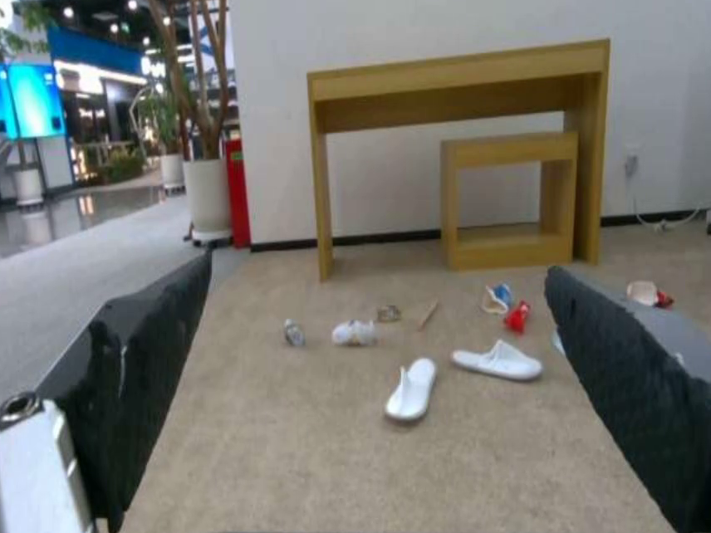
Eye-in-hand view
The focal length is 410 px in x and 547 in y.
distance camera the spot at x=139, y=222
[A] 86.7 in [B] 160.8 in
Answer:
B
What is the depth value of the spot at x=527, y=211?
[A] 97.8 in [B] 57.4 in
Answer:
A
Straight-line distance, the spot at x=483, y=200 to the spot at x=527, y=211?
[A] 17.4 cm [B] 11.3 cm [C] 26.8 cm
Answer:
C
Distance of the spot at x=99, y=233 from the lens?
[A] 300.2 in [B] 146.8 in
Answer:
B
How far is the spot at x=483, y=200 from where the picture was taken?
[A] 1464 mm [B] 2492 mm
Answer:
B
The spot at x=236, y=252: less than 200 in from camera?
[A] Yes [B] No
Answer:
A
